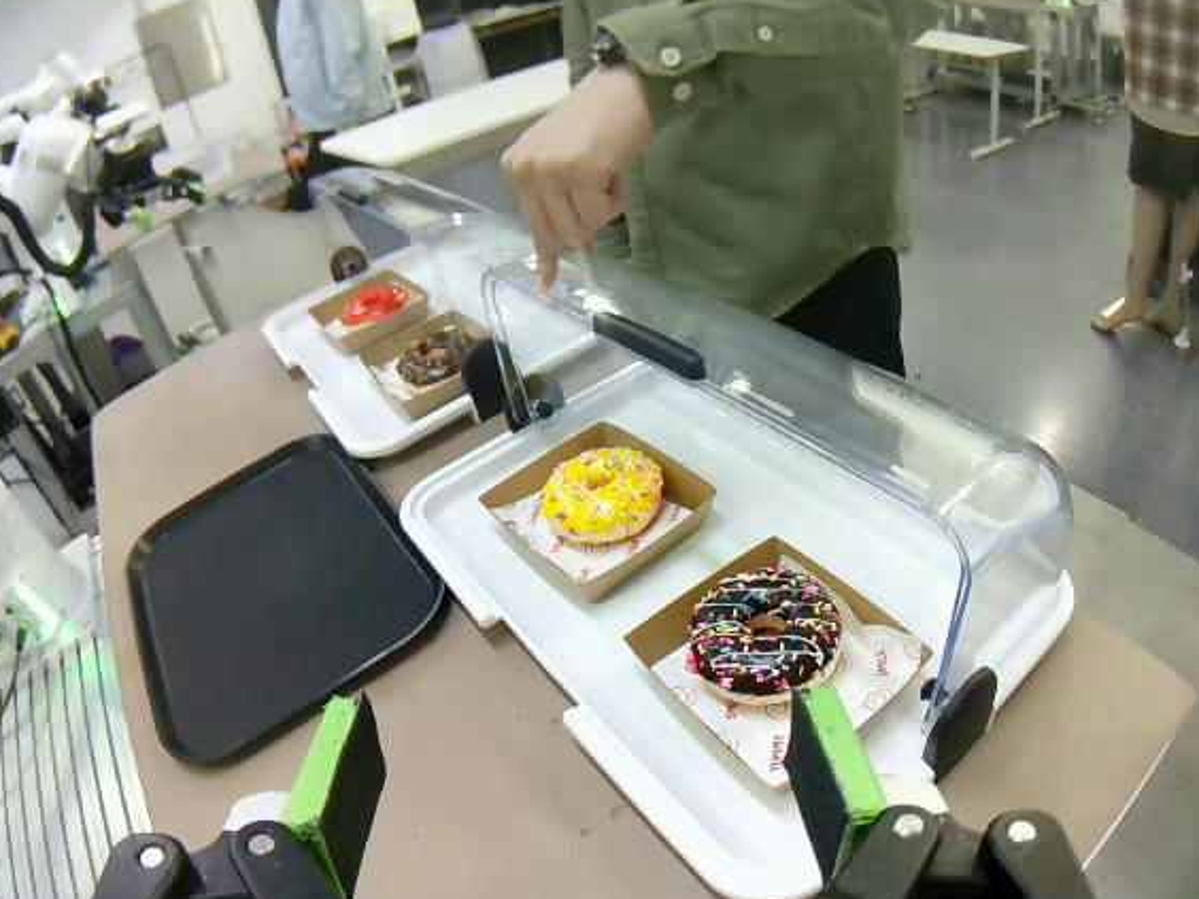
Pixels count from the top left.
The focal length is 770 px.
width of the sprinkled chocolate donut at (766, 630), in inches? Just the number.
3.5

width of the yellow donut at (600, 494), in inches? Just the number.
3.5

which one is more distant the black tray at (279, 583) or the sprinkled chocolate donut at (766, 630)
black tray

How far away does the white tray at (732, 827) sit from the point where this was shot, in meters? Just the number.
0.378

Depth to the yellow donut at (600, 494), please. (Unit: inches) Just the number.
22.2

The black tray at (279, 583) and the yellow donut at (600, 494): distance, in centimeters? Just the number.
29.3

